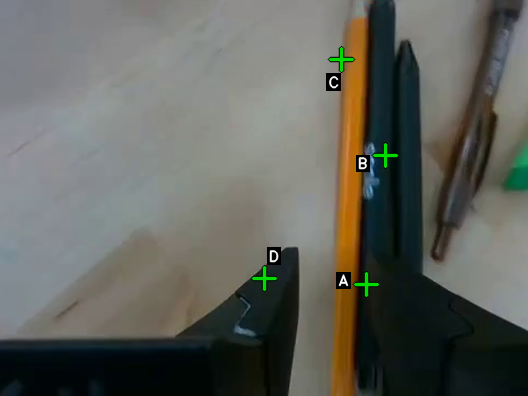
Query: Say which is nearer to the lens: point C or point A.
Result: point A
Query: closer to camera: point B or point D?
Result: point D
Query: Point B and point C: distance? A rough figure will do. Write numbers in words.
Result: thirty-eight millimetres
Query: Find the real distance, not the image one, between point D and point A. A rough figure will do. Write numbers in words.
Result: thirty-seven millimetres
